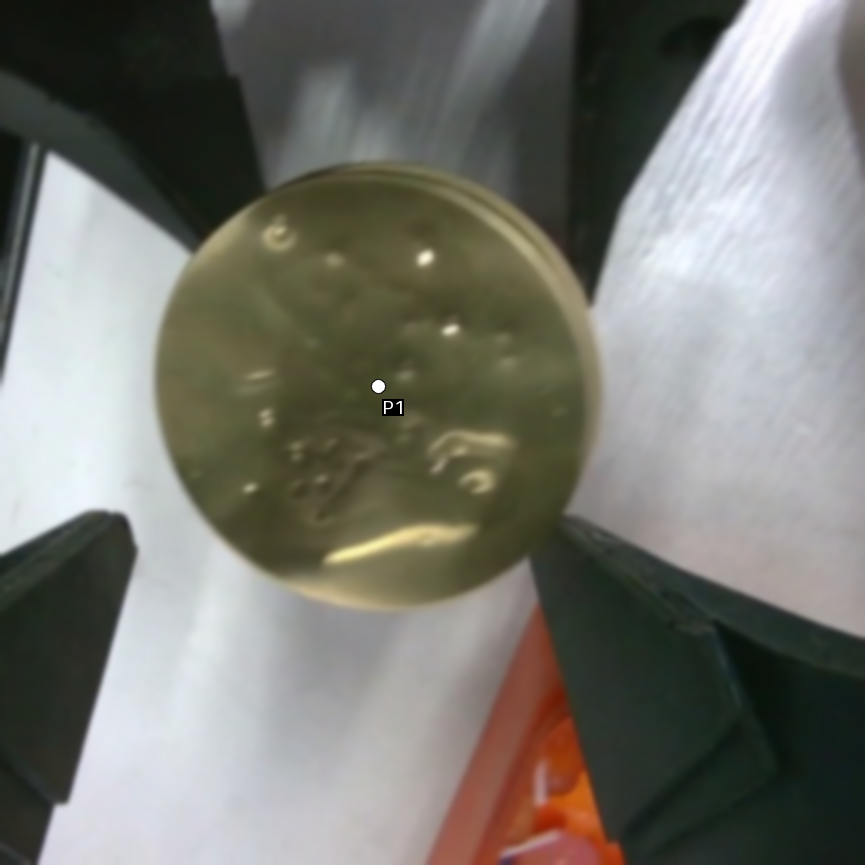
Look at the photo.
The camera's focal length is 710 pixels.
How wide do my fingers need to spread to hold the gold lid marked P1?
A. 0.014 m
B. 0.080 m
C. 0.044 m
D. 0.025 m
B
